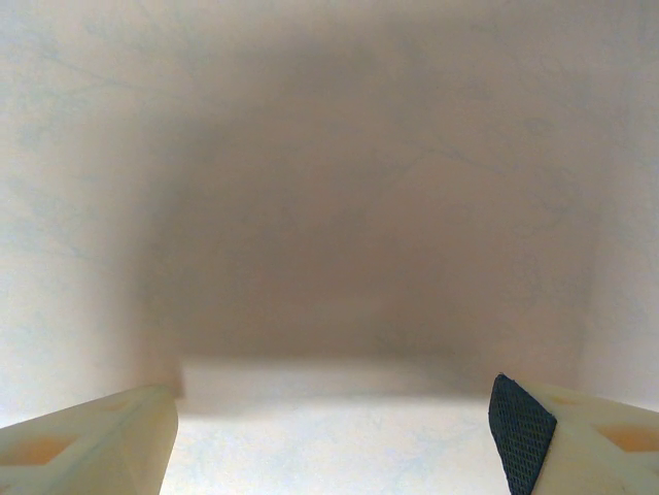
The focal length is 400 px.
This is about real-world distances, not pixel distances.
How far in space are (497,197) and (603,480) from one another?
0.183 ft

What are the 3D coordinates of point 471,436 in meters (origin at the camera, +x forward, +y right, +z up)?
(0.105, 0.036, -0.050)

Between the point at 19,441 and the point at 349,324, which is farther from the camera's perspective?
the point at 349,324

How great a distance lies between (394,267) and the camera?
94 millimetres

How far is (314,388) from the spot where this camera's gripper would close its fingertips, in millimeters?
9

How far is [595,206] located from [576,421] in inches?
1.93

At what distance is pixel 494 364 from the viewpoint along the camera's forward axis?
100mm

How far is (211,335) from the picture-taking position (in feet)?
0.32

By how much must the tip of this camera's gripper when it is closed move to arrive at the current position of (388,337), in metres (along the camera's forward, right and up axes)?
(0.005, 0.012, 0.014)

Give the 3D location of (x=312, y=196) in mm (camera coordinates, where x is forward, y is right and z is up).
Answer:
(90, -5, 11)

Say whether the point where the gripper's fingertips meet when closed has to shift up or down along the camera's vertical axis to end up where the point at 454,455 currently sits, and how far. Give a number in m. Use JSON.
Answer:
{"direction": "down", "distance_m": 0.019}

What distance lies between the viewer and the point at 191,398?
101 millimetres

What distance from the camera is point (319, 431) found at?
10.4 centimetres

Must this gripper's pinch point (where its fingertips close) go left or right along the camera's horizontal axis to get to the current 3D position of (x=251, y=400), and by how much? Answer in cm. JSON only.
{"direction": "left", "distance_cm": 2.2}

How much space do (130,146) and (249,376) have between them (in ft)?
0.20

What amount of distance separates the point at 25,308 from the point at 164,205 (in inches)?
1.70

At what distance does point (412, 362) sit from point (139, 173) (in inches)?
3.06

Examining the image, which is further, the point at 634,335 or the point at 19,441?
the point at 634,335

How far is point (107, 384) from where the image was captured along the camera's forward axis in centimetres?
10.0

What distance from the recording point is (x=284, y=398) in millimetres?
101

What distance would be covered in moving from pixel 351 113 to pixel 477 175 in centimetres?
3.1

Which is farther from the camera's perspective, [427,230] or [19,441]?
[427,230]

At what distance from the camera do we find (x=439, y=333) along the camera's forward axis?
0.321 ft

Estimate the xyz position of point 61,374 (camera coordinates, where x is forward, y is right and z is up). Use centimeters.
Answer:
(9.9, -6.8, -3.2)

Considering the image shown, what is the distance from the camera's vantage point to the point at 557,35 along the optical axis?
0.08m
